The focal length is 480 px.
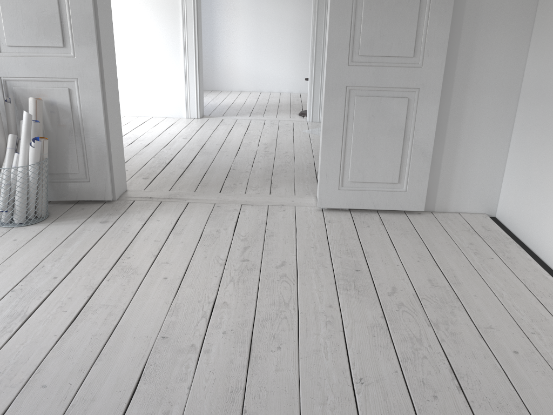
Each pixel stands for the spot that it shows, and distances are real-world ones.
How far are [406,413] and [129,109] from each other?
5.32 meters

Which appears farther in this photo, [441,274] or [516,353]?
[441,274]

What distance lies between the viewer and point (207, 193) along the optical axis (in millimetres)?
3279

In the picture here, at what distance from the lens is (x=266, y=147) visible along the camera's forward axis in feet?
15.0

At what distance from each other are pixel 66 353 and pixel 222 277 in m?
0.74

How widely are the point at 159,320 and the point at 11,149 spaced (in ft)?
4.92

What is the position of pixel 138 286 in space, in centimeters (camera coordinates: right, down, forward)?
(-60, 35, 210)

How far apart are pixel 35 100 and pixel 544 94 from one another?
9.10 ft

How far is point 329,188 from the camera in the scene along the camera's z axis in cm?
296

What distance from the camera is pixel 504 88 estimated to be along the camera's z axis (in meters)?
2.79

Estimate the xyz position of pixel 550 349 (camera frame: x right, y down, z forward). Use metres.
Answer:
(1.00, 0.52, 1.75)

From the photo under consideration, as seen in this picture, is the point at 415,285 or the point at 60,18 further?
the point at 60,18

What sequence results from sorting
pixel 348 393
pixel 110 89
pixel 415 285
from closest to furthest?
1. pixel 348 393
2. pixel 415 285
3. pixel 110 89

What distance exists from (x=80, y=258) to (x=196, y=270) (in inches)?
23.0

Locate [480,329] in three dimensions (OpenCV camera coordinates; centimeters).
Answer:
(79, 48, 185)

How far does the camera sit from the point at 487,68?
275 cm

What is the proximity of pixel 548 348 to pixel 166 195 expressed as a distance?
2.34 meters

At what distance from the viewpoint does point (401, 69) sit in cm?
270

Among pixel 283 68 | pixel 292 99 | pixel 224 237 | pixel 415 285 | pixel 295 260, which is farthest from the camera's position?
pixel 283 68

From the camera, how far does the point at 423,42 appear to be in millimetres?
2654

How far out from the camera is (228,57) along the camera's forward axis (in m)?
8.34

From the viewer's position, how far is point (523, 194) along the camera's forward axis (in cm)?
272
